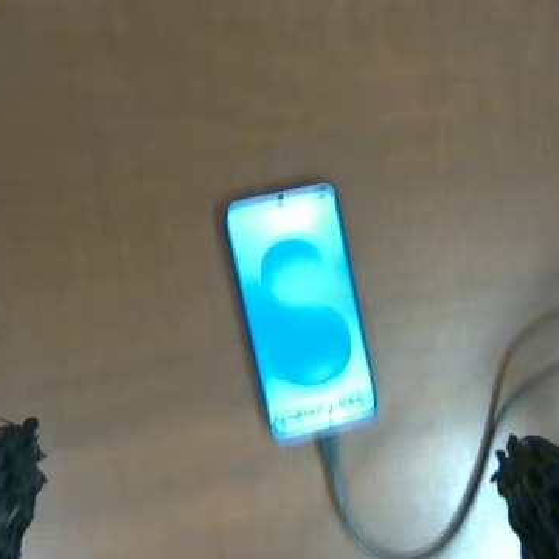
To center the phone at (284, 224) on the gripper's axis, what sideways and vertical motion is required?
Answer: Right 0.003 m, down 0.037 m
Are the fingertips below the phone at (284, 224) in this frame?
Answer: Yes
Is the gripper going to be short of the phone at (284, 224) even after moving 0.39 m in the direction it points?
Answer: No
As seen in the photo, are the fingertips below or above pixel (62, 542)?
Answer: Above
